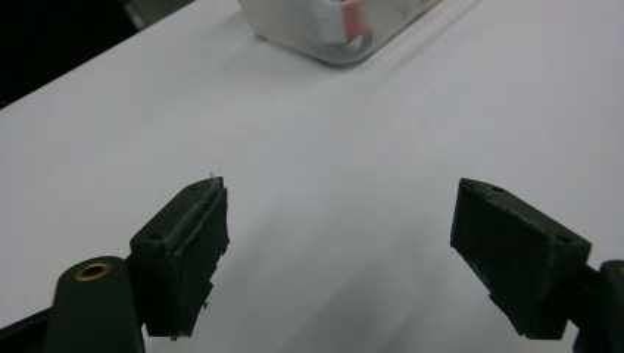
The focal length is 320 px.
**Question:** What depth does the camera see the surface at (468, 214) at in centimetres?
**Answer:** 9.0

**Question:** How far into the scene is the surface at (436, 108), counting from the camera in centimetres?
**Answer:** 19.7

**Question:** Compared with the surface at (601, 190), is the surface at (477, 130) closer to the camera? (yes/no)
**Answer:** No.

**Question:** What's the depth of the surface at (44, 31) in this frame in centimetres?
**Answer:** 113.7

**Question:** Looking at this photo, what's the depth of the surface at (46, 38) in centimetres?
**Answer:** 115.5

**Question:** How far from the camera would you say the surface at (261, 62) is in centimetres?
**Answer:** 26.6

